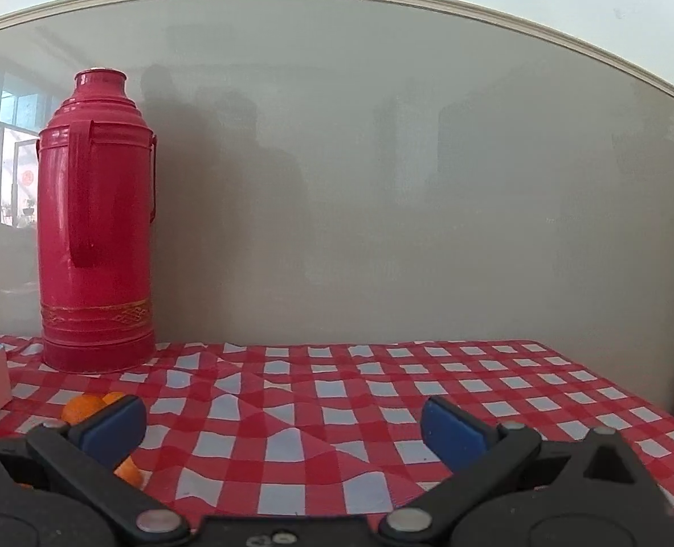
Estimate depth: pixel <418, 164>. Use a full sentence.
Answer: Looking through the camera, pixel <418, 164> is about 608 millimetres away.
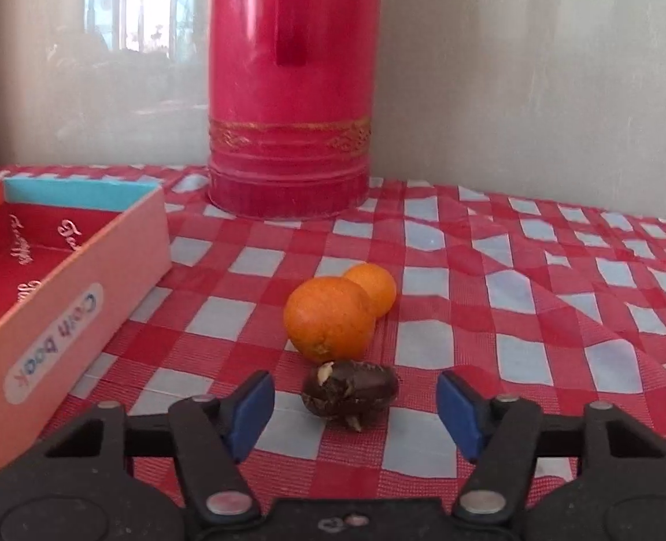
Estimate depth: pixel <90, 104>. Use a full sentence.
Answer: Looking through the camera, pixel <90, 104> is about 486 millimetres away.
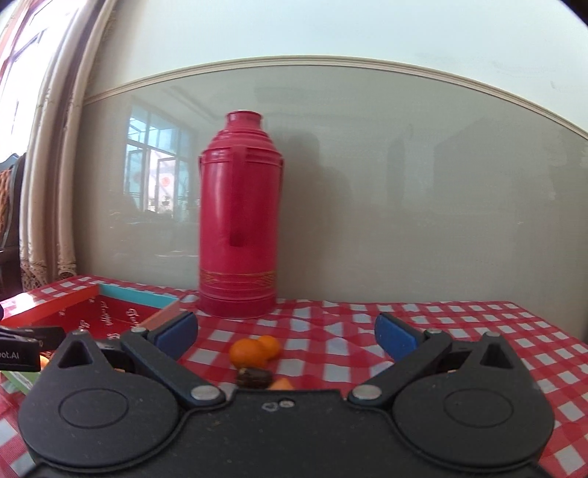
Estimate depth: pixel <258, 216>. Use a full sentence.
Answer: Looking through the camera, pixel <258, 216> is about 445 millimetres away.
